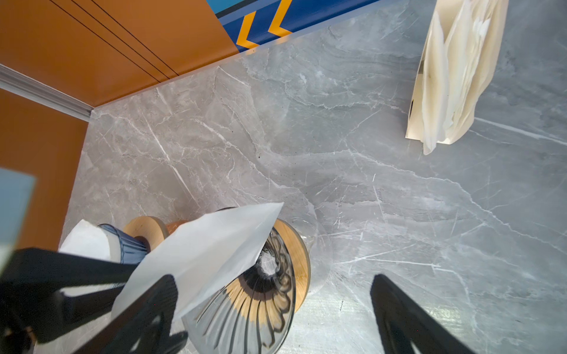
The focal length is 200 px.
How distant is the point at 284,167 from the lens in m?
0.36

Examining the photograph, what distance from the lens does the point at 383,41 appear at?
345 millimetres

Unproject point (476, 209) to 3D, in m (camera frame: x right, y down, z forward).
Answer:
(0.251, 0.045, 0.250)

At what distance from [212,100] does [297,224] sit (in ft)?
1.09

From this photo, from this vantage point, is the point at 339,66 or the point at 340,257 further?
the point at 339,66

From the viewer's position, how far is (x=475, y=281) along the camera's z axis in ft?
0.77

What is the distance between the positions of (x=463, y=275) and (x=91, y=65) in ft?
2.85

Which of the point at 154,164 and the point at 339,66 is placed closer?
the point at 339,66

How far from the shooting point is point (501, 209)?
0.791 ft

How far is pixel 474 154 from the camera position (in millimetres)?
263

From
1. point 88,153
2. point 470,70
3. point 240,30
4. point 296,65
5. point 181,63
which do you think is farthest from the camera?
point 88,153

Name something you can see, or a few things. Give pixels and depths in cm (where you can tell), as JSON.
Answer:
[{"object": "coffee filter", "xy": [208, 245]}, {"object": "ribbed dripper", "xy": [260, 294], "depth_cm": 20.1}]

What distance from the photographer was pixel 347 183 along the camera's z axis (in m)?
0.31

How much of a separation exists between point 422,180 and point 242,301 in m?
0.27

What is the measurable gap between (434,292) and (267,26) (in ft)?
1.72

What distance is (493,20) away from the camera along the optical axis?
18.8cm

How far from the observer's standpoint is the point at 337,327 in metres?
0.28

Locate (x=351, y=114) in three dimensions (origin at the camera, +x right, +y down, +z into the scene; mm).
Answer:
(127, -91, 337)
